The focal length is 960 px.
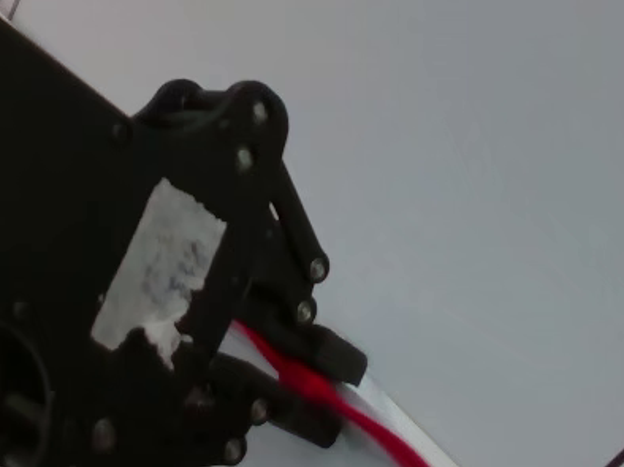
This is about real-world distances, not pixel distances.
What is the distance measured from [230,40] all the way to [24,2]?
16.7 centimetres

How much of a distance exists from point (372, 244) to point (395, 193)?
0.095 feet

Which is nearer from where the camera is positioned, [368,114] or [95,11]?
[368,114]

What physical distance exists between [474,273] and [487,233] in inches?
0.79

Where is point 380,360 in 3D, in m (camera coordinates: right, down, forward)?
(0.034, 0.063, 0.485)

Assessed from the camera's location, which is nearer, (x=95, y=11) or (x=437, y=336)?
(x=437, y=336)

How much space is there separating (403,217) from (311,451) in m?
0.12

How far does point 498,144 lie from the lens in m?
0.43

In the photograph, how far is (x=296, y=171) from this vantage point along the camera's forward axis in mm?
493

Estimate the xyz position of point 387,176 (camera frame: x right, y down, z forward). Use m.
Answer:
(0.036, -0.028, 0.464)

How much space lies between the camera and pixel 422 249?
0.46m

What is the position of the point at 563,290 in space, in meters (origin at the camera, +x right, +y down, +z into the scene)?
(0.108, 0.024, 0.427)

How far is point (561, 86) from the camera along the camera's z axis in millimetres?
411

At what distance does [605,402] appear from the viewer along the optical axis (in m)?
0.43

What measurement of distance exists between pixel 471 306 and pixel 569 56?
122mm

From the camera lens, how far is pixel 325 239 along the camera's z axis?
0.49 metres

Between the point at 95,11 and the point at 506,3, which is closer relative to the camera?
the point at 506,3

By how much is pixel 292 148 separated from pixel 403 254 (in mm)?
80

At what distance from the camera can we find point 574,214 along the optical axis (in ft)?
1.37

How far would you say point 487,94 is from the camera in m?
0.43

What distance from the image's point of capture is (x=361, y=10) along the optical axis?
1.500ft
